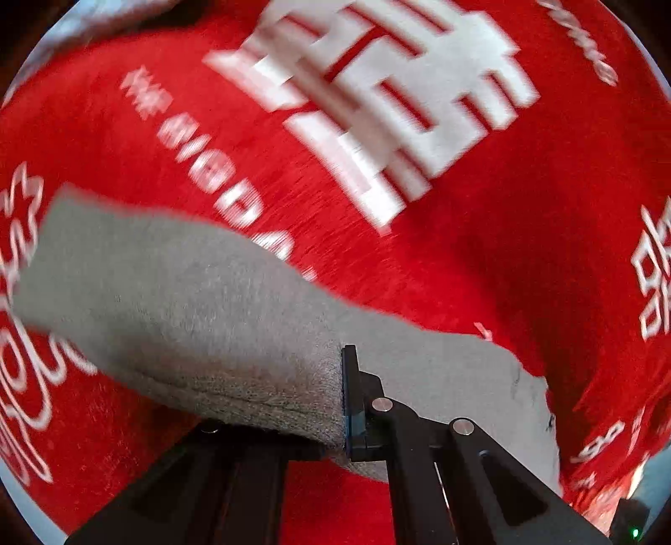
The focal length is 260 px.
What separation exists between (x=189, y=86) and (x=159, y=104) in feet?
0.17

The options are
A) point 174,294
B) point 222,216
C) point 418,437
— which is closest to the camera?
point 418,437

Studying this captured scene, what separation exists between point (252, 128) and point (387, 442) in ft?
0.92

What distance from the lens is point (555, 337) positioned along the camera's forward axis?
28.1cm

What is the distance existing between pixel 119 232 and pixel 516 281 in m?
0.40

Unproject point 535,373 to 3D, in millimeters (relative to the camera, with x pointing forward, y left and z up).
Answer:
(308, -321, -140)

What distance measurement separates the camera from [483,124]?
224 millimetres

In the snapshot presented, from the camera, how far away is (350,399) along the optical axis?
8.5 centimetres

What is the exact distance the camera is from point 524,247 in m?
0.26

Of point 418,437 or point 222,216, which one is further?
point 222,216

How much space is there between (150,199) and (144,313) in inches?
4.53

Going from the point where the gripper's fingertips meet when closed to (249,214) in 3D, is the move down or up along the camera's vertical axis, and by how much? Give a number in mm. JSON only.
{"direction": "up", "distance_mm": 91}

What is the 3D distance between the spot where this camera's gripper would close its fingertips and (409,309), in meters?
0.15

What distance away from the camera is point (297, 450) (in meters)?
0.07

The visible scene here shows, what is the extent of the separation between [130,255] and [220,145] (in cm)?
14.9

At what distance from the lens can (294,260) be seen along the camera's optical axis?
205 mm

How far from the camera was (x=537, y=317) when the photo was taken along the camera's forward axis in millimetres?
285

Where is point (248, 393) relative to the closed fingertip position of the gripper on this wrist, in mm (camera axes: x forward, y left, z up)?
(-60, 26, 2)

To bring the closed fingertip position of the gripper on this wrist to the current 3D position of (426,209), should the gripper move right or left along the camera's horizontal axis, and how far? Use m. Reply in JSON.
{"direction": "right", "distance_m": 0.110}

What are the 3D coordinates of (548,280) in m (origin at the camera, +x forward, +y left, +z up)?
(0.258, -0.280, 0.007)

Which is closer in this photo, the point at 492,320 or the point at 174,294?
the point at 174,294

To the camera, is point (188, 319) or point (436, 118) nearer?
point (188, 319)

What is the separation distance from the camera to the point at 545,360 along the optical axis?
0.995 feet

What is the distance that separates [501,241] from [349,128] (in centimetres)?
23.1

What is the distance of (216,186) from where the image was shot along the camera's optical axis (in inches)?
7.19

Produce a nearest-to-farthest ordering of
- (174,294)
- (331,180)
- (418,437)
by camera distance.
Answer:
(418,437) < (174,294) < (331,180)

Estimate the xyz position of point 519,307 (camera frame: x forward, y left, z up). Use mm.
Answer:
(293, -253, -31)
